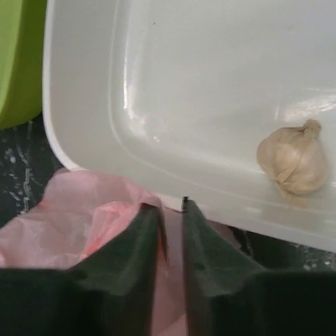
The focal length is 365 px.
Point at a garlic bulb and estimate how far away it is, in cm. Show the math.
Location: (294, 158)
Edge pixels: (284, 128), (304, 195)
Size in pixels = sqrt((304 - 284)**2 + (195 - 128)**2) = 70 px
True size ~ 4.8 cm
Distance = focal length * true size / size in pixels = 365 * 4.8 / 70 = 25.0 cm
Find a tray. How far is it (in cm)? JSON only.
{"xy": [95, 82], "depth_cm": 33.4}
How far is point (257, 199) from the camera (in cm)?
26.3
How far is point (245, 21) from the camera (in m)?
0.294
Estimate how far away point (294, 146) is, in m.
0.240
